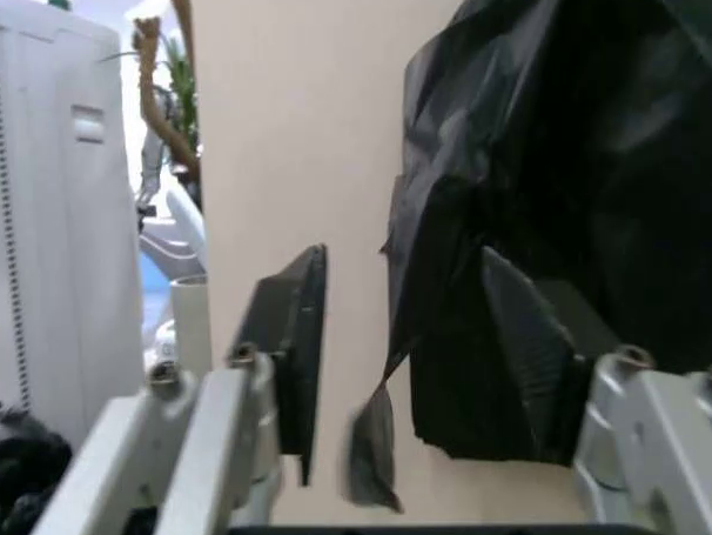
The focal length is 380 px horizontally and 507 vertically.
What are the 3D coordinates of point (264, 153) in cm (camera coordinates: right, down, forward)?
(-13.4, -12.6, 56.0)

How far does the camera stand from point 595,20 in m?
0.25

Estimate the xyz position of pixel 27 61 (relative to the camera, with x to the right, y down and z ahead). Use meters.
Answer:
(-0.819, -0.384, 0.943)

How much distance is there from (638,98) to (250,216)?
0.49 meters

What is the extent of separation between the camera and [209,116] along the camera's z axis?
634 mm

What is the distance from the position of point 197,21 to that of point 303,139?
28.4cm

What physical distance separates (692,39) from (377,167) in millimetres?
284

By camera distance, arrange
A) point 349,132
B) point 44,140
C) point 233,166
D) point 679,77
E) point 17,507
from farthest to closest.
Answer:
point 44,140 > point 17,507 > point 233,166 > point 349,132 > point 679,77

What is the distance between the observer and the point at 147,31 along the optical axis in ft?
3.46

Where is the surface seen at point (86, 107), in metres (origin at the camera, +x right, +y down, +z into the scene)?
(-0.740, -0.329, 1.038)

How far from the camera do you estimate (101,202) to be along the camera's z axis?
3.473 feet

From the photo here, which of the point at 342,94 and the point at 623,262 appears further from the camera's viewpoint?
the point at 342,94

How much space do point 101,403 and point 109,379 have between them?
0.169 feet

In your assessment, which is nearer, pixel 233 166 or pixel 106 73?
pixel 233 166

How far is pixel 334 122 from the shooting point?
0.48 meters

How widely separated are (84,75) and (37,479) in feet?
2.53

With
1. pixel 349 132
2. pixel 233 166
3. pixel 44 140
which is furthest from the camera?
pixel 44 140

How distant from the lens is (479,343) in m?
0.34

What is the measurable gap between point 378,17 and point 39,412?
3.505 ft

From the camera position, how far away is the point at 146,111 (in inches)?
41.02

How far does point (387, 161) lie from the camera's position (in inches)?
17.28

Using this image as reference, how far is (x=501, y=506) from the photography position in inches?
15.08

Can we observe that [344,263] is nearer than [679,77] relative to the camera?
No
